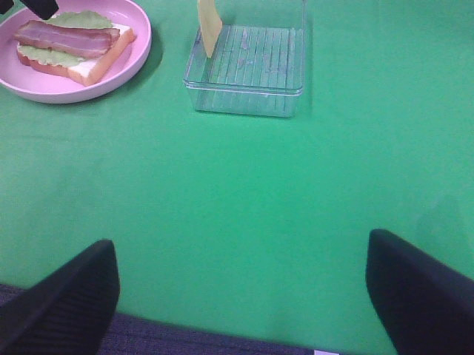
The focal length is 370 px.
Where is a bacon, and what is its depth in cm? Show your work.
Location: (87, 44)
Edges: (14, 34), (112, 44)
Span in the image = √((112 − 14)² + (44 − 34)²) = 99 px
True span ≈ 13.3 cm
Depth = focal length × true span ÷ span in the image = 370 × 13.3 ÷ 99 = 49.7 cm
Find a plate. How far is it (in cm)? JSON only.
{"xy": [30, 84], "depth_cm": 46.8}
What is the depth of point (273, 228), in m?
0.358
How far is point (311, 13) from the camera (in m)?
0.556
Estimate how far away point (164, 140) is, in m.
0.422
